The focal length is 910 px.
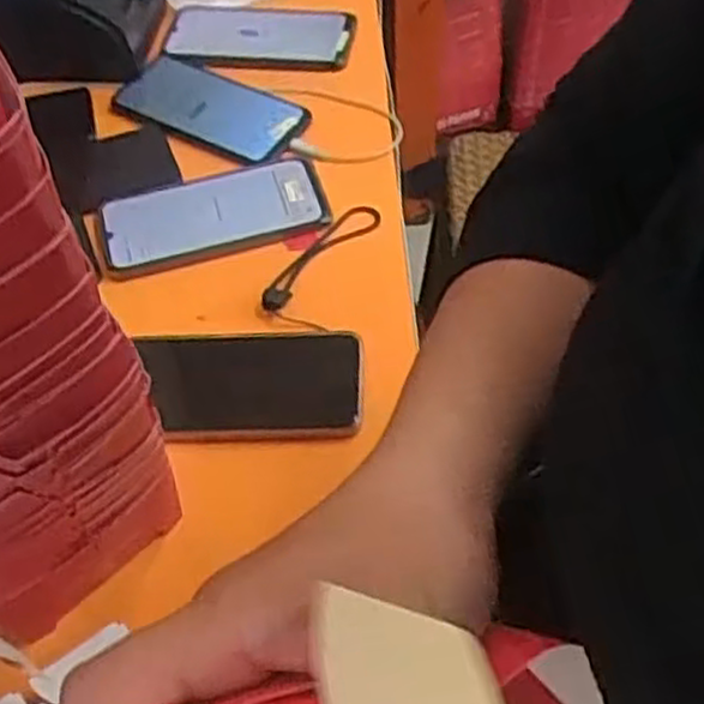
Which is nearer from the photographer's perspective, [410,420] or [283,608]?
[283,608]

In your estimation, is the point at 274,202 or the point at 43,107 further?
the point at 43,107

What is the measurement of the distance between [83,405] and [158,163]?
394mm

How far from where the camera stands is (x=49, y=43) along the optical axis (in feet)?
2.530

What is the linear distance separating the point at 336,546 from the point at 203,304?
42.3 cm

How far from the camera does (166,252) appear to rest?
661 mm

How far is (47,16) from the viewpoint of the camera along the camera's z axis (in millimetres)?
752

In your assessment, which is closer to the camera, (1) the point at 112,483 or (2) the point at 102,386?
(2) the point at 102,386

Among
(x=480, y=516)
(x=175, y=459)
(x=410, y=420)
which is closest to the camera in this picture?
(x=480, y=516)

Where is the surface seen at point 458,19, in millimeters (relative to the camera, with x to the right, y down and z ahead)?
(181, -563, 1555)

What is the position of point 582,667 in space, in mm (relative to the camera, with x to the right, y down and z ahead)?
(57, 78, 223)

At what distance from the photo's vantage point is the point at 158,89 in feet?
2.529

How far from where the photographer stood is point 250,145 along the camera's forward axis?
74.4 centimetres

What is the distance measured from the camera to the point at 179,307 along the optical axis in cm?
63.2

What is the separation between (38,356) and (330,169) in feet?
1.368

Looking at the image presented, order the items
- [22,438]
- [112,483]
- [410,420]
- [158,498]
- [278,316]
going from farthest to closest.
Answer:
[278,316], [158,498], [112,483], [22,438], [410,420]

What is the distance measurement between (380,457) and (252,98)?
0.552 m

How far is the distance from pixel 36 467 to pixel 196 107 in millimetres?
449

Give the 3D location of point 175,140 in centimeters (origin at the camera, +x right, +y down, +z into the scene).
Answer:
(-14.3, -17.1, 73.7)

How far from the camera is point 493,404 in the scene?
10.74 inches

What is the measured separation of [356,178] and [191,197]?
131 millimetres

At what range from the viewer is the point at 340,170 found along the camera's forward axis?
0.723 m

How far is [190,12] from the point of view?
0.828 meters
